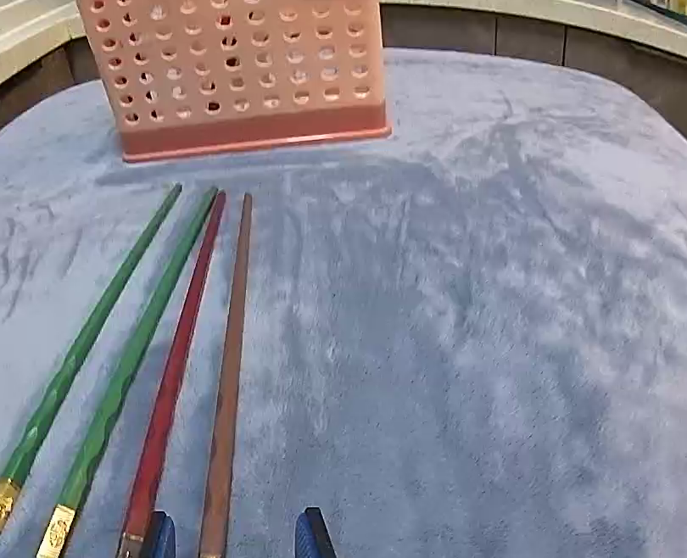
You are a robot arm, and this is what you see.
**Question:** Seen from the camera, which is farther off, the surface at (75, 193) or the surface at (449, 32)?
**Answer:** surface at (449, 32)

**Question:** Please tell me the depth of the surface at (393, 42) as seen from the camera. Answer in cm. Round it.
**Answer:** 78

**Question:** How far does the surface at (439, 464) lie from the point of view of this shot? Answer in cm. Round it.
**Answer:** 15

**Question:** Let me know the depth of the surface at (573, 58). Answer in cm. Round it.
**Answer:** 77

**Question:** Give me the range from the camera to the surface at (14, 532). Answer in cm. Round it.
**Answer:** 13

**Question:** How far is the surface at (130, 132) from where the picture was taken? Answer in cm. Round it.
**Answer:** 33

